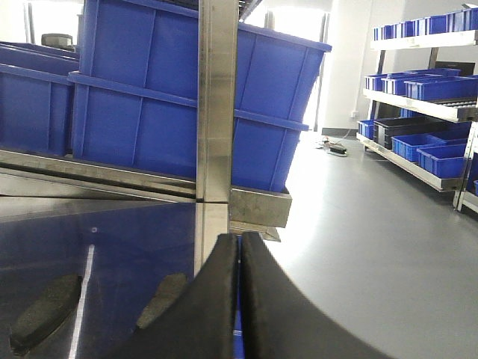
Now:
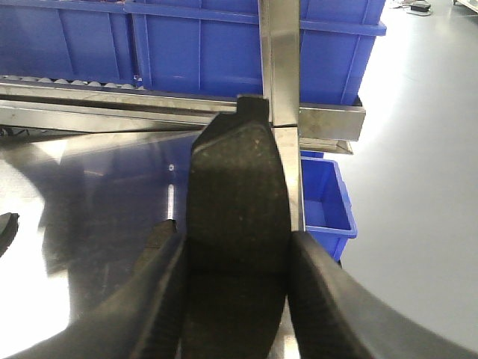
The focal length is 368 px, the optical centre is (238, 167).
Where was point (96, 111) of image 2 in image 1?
[15, 172]
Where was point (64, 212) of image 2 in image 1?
out of view
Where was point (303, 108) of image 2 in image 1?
[234, 190]
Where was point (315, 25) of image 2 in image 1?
[248, 115]
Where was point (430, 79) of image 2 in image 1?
[349, 207]
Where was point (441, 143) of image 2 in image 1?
[363, 265]
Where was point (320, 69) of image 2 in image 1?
[251, 156]
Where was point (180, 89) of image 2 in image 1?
[112, 163]
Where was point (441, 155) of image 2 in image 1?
[363, 276]
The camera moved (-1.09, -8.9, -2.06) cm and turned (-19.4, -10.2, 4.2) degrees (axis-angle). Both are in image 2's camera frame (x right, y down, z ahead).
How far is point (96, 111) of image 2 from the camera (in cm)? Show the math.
In image 1: (15, 172)
Lens distortion: small
Without the rotation = (15, 172) rotated by (19.4, 10.2, -4.2) degrees = (86, 62)
Shift in y = 62 - 111 = -49 px
Pixels from centre = 62 - 167 = -105 px
Depth = (focal length × move down - pixels from centre × move ahead) / shift = (368 × (-8.9) - (-105) × (-2.06)) / (-49) = (-3275.2 - 216.3) / (-49) = -3491.5 / (-49) = 71.3 cm
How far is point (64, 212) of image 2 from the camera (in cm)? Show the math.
In image 1: out of view, so can't triangulate
Depth by eye ≈ 53.1 cm
